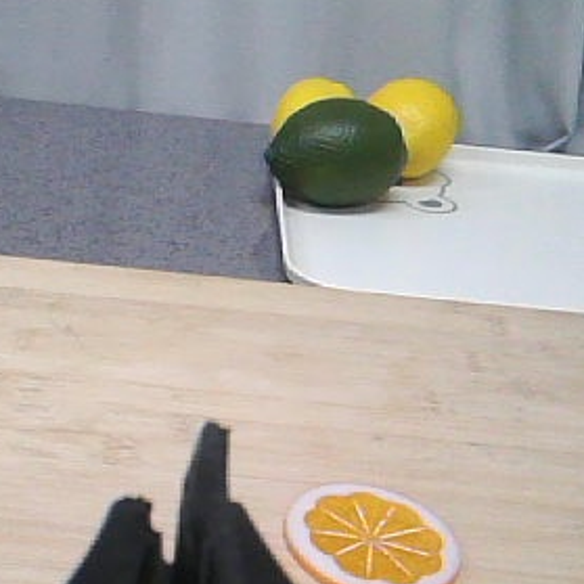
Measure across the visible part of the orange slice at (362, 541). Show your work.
Actual size ≈ 5.8 cm
Endpoints: (286, 516), (457, 573)
Apparent size = √((457 - 286)² + (573 - 516)²) = 180 px
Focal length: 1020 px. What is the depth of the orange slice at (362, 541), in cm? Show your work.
Distance from the camera = focal length × actual size / apparent size = 1020 × 5.8 / 180 = 32.9 cm
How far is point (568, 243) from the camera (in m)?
0.642
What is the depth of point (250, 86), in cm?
80.4
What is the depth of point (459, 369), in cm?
45.9
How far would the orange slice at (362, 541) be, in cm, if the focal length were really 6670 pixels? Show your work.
Distance from the camera = focal length × actual size / apparent size = 6670 × 5.8 / 180 = 214.9 cm
